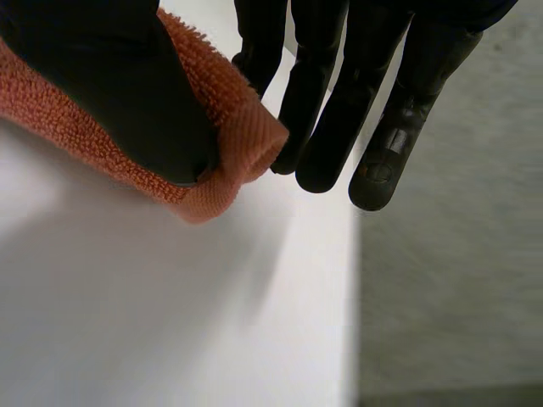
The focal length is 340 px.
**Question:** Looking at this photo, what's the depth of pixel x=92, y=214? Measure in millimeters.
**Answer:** Somewhere near 158 mm.

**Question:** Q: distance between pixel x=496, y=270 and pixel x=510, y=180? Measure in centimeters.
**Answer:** It comes to 23.2 cm.

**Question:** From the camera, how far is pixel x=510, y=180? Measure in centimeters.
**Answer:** 63.9 cm.

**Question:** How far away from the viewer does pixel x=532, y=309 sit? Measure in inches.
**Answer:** It's 30.6 in away.

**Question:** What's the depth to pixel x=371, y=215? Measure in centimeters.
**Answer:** The depth is 76.0 cm.

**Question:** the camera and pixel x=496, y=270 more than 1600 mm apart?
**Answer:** No.

